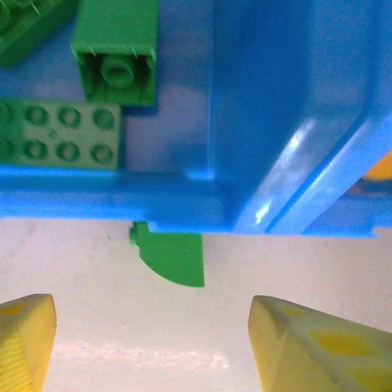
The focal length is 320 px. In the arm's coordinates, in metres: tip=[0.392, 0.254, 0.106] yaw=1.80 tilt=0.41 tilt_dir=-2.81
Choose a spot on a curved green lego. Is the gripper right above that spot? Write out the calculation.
Curved green lego: at (176, 257)
Where the gripper would land: (158, 264)
Offset right in the picture ~ 0.008 m
Offset up in the picture ~ 0.003 m
Picture right, in the arm's axes = (cos(yaw), sin(yaw)) = (cos(1.80), sin(1.80)) = (-0.227, 0.974)
Picture up, in the arm's axes = (-sin(yaw), cos(yaw)) = (-0.974, -0.227)
Move = offset right * picture right + offset up * picture up = 0.008 * (-0.227, 0.974) + 0.003 * (-0.974, -0.227) = (-0.005, 0.007) m
Target = tip + move = (0.392, 0.254) + (-0.005, 0.007) = (0.387, 0.261) m
Length of the move = sqrt((-0.005)**2 + 0.007**2) = 0.009 m
Lined up (within 0.02 m)? 0.009 < 0.02, so yes
